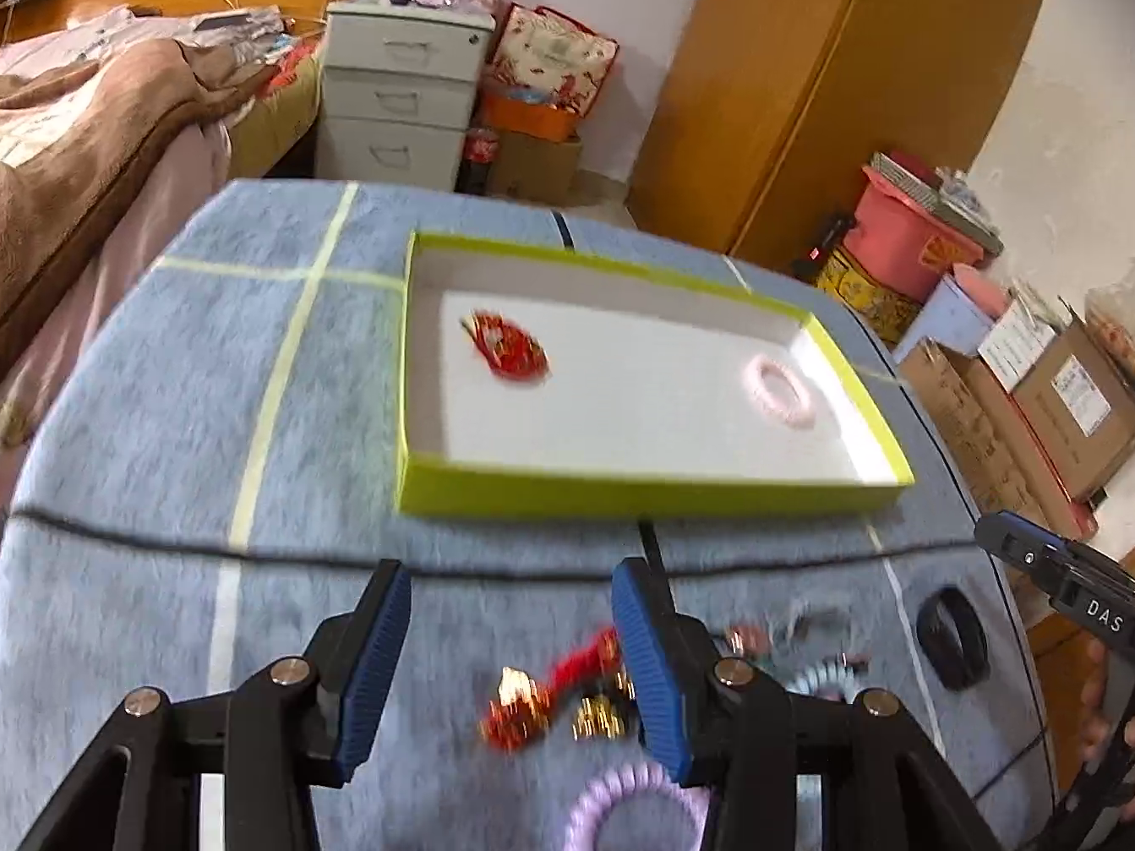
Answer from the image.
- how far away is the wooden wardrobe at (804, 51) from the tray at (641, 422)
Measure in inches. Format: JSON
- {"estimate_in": 41.3}
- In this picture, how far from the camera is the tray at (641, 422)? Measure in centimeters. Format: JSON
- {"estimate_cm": 24.6}
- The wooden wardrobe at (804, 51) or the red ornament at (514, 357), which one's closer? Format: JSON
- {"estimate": "red ornament"}
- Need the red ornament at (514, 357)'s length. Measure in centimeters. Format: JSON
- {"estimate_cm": 3.9}
